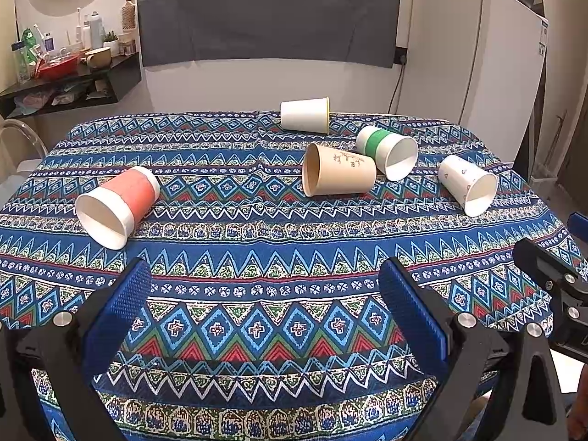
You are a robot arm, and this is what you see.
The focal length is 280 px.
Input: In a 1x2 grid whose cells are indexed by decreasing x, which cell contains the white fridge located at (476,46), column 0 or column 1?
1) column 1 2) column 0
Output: 2) column 0
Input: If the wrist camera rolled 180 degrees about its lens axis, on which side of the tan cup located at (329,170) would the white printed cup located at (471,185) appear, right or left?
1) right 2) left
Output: 2) left
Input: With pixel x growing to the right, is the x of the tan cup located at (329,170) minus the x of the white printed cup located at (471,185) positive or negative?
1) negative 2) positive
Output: 1) negative
